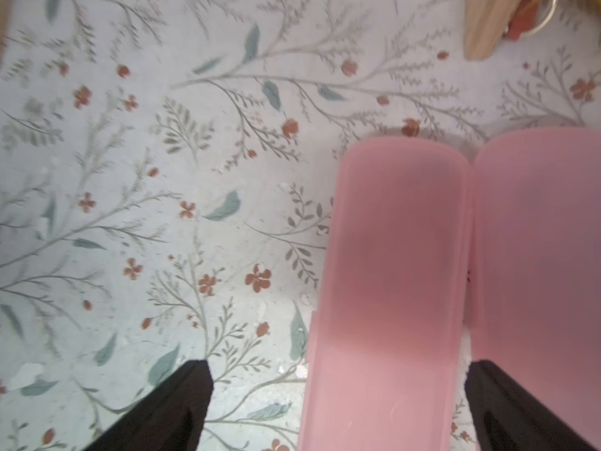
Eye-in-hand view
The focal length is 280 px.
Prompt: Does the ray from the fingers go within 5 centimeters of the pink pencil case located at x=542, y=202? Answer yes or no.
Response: No

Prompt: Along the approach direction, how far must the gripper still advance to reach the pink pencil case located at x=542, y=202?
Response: 0.078 meters

